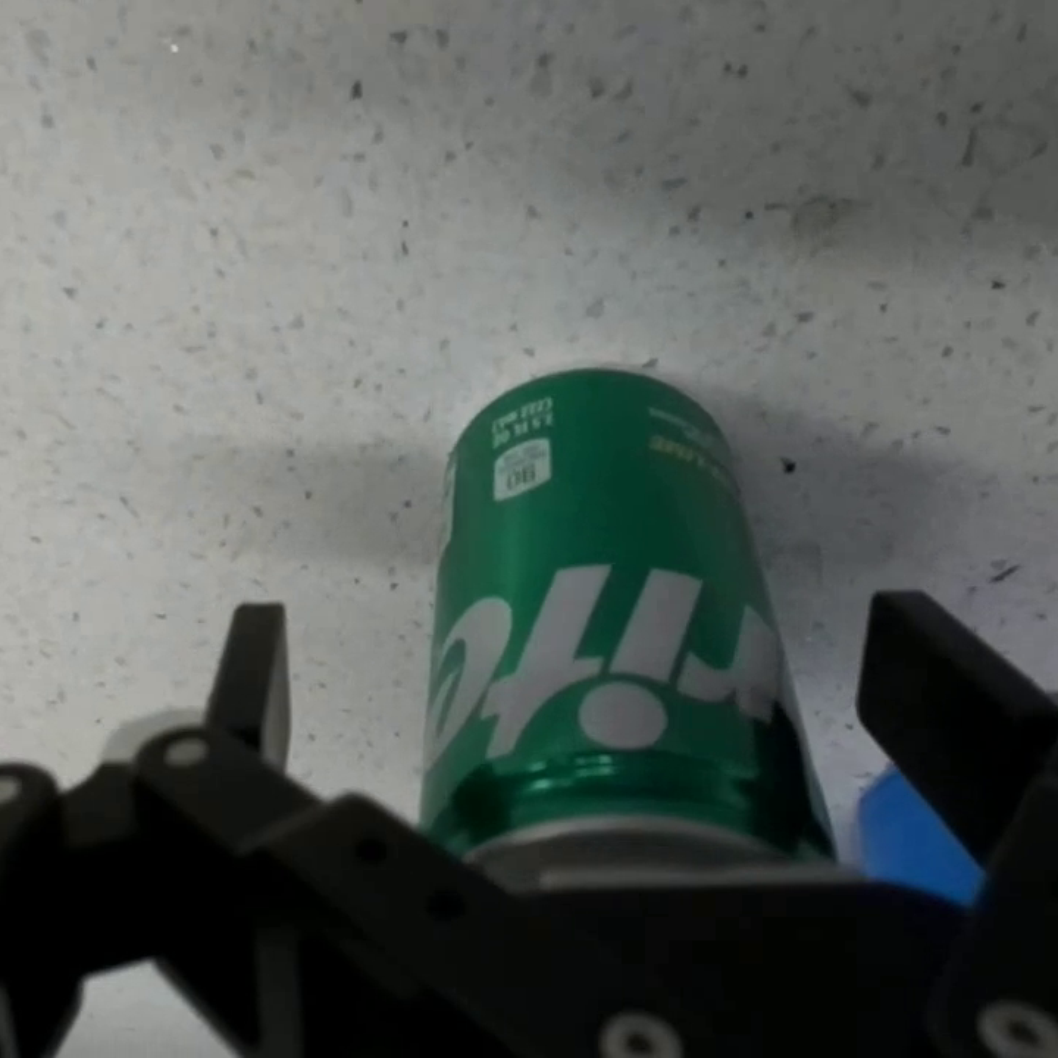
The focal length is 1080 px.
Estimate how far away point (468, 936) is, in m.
0.08
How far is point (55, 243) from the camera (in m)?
0.19
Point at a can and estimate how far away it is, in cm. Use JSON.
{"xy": [598, 545], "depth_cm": 16.4}
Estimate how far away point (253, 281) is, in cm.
19.4
